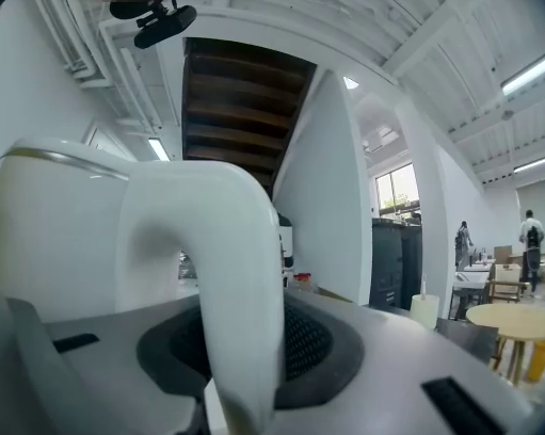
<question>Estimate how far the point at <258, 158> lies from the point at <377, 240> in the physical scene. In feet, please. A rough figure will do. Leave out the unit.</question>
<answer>5</answer>
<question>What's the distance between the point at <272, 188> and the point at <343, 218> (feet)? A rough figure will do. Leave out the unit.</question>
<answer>5</answer>
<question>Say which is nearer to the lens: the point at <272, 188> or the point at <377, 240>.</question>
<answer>point at <377, 240></answer>
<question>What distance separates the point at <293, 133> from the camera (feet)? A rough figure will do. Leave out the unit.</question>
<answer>6</answer>
